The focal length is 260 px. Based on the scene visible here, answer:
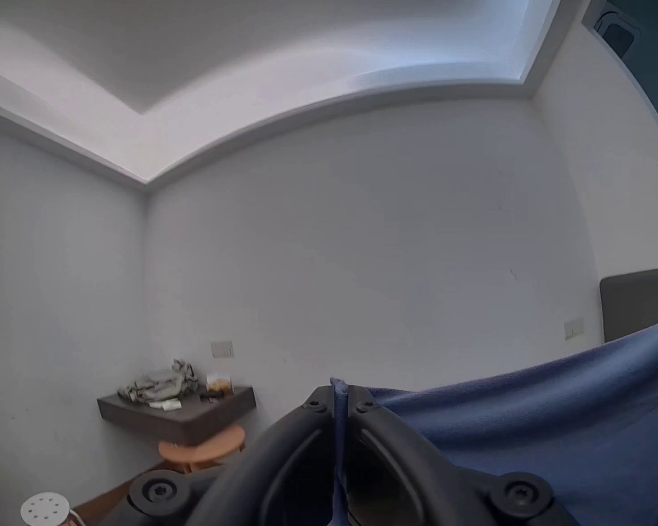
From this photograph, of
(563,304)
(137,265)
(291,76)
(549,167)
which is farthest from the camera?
(137,265)

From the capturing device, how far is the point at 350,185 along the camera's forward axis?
1484 mm

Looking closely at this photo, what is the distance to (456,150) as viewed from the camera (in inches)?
53.36

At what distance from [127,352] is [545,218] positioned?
298.9cm

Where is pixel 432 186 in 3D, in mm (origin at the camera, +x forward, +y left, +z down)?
(1362, -594, -452)

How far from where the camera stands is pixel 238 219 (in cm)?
163.9

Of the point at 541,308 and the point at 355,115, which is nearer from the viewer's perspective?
the point at 541,308

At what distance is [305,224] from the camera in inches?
59.61

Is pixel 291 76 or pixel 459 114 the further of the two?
pixel 291 76

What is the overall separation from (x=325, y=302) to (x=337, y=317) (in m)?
0.109

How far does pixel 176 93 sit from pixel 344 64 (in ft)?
4.022

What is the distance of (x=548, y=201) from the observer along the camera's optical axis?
1163mm

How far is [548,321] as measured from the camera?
42.30 inches

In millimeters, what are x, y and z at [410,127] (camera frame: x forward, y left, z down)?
(1450, -510, -878)

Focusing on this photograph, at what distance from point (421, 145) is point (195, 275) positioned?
173.2 centimetres

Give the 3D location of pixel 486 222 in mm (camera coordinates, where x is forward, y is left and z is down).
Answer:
(1255, -885, -243)

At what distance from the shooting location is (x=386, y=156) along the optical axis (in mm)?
1458

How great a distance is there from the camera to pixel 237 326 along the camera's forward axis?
5.008ft

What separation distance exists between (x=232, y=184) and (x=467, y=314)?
5.659 feet

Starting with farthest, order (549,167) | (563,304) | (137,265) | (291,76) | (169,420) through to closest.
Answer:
(137,265) → (291,76) → (549,167) → (563,304) → (169,420)

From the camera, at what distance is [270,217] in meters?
1.577

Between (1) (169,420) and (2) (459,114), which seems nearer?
(1) (169,420)

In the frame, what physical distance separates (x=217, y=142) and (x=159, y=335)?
60.08 inches
